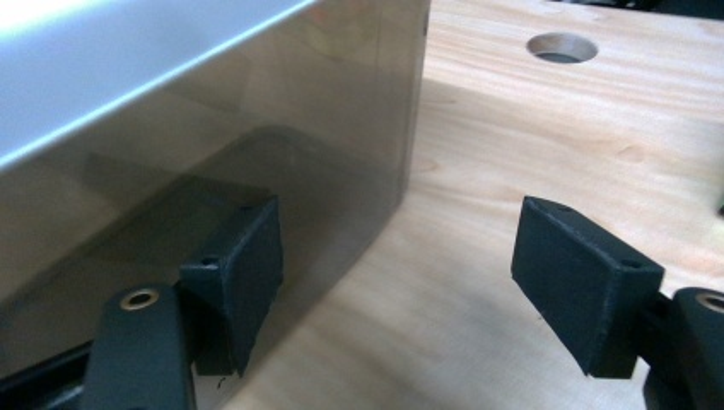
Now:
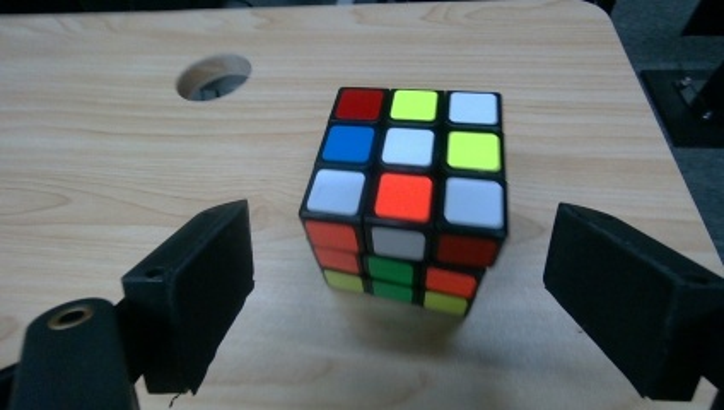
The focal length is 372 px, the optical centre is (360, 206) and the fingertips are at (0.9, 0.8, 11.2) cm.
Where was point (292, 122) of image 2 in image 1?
[650, 94]
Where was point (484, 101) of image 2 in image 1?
out of view
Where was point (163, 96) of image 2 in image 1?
[516, 51]
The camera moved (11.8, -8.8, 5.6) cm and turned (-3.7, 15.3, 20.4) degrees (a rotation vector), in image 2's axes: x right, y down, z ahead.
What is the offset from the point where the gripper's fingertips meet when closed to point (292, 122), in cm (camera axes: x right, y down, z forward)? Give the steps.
In image 1: (650, 94)
Lens distortion: small
Corrected for the turn = (650, 94) rotated by (3.7, -15.3, -20.4) degrees = (470, 16)
Parallax in x = 470 − 292 = 178 px
Pixels from centre = 470 − 360 = 110 px
Depth = (focal length × move right − pixels from centre × move ahead) ÷ parallax = (372 × 11.8 − 110 × 5.6) ÷ 178 = (4389.6 − 616) ÷ 178 = 3773.6 ÷ 178 = 21.2 cm
Right of the camera = (x − centre x) × depth ÷ focal length = (292 − 360) × 21.2 ÷ 372 = -3.9 cm
Down from the camera = (y − centre y) × depth ÷ focal length = (122 − 206) × 21.2 ÷ 372 = -4.8 cm
From the fingertips = (right, down, depth) − fingertips = (-3.9, -4.8, 21.2) − (0.9, 0.8, 11.2) = (-4.8, -5.6, 10.0) cm
Between the fingers? no
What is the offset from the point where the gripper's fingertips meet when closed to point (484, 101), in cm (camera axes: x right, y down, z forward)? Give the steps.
In image 1: out of view, so can't triangulate
Estimated depth ≈ 11.7 cm
Right of the camera = (x − centre x) × depth ÷ focal length = (484 − 360) × 11.7 ÷ 372 = 3.9 cm
Down from the camera = (y − centre y) × depth ÷ focal length = (101 − 206) × 11.7 ÷ 372 = -3.3 cm
From the fingertips = (right, down, depth) − fingertips = (3.9, -3.3, 11.7) − (0.9, 0.8, 11.2) = (3.0, -4.1, 0.5) cm
Between the fingers? no
